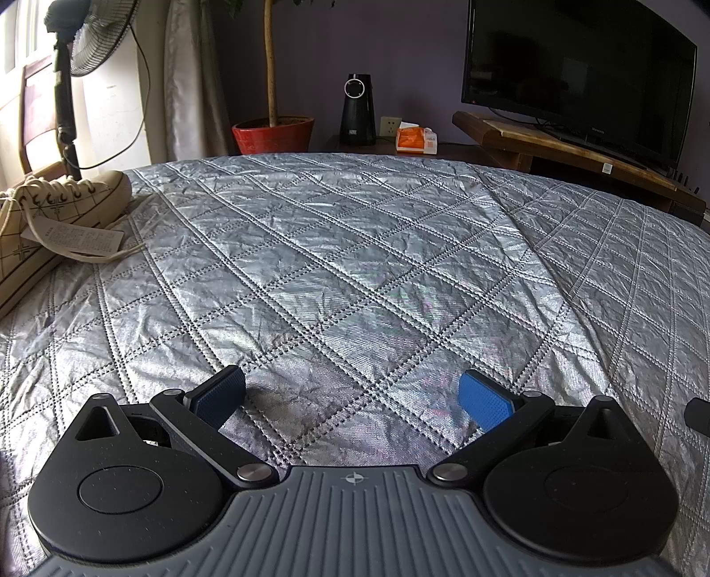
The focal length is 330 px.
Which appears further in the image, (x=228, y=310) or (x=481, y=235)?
(x=481, y=235)

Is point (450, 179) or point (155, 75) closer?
point (450, 179)

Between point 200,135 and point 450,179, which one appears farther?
point 200,135

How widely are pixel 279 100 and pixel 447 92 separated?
66.9cm

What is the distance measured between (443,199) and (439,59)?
109.7 centimetres

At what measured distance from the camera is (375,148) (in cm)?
101.9

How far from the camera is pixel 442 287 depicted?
0.219 meters

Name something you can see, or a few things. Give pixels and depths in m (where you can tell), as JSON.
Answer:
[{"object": "cream canvas shoe", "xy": [57, 208]}, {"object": "red plant pot", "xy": [272, 133], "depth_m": 0.848}, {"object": "bedspread", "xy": [355, 266], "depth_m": 0.237}, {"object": "black speaker", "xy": [357, 109], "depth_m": 0.972}, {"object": "fan", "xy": [84, 40]}, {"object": "tissue pack", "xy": [415, 139], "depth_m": 0.973}]

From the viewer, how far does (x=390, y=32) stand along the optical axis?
970 mm

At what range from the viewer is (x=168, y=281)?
221 mm

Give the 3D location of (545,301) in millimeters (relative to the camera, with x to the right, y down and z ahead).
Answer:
(134, 2, 207)

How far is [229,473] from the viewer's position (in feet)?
0.203

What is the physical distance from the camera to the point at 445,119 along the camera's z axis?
117.2 centimetres

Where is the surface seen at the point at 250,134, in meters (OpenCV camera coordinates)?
(-0.299, -0.473, 0.850)

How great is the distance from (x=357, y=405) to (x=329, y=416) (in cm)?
1.4

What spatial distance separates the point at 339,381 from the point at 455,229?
0.629 feet

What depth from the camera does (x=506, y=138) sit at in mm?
795

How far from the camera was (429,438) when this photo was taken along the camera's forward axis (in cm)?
13.5
